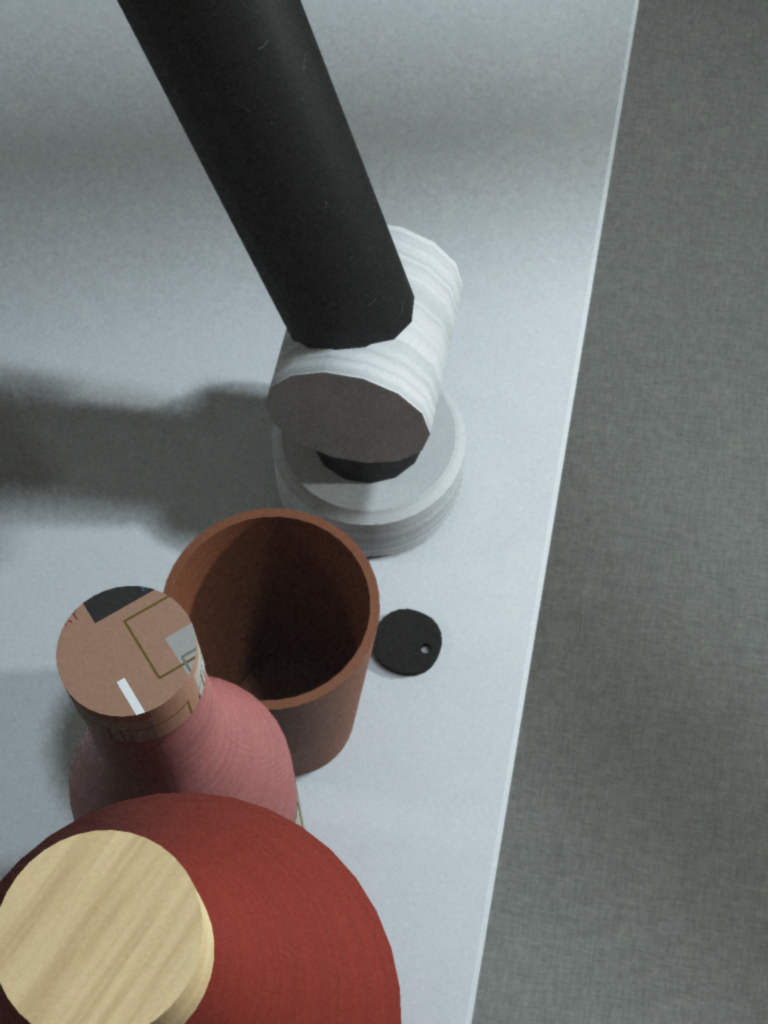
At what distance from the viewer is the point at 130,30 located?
0.71m

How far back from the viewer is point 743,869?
130.1 cm

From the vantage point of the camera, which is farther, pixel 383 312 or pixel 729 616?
pixel 729 616

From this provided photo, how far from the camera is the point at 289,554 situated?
502mm

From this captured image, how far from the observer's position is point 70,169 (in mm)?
675

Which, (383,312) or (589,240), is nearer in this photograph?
(383,312)

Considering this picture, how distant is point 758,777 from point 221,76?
1.08 meters

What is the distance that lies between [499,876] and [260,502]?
0.78 m

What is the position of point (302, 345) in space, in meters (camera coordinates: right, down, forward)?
(-0.027, -0.054, 0.491)

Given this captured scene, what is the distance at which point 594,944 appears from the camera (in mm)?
1273

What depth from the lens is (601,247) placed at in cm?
160.2

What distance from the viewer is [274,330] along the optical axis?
0.64 meters

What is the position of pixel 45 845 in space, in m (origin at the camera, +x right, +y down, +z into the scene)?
(-0.066, 0.065, 0.296)

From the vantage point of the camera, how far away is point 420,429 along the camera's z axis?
50.0 centimetres

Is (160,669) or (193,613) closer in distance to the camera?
(160,669)

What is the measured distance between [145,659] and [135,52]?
46.3 cm

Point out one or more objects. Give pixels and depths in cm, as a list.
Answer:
- cup (284,620): 54.0 cm

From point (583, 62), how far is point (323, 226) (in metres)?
0.32
